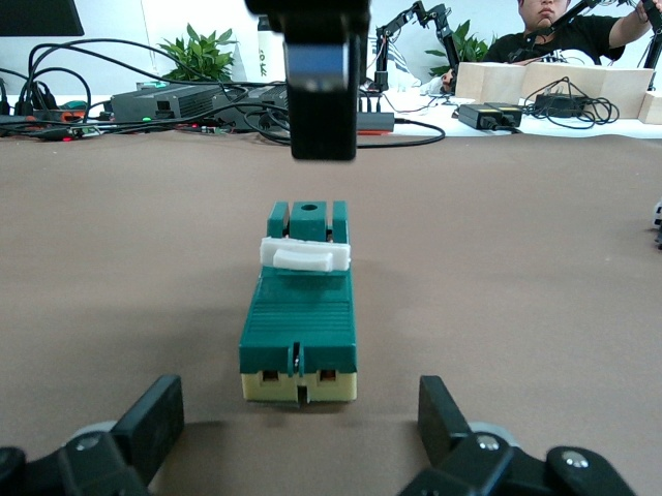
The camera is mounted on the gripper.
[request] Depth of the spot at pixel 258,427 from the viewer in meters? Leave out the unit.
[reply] 0.145
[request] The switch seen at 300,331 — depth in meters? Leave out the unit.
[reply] 0.150
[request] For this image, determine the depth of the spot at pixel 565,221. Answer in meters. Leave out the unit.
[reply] 0.313
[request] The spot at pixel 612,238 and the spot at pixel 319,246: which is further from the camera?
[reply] spot at pixel 612,238
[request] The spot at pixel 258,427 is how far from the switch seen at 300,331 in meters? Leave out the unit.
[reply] 0.038
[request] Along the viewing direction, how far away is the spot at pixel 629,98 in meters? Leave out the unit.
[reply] 0.797
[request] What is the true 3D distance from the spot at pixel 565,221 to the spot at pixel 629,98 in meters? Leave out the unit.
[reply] 0.696
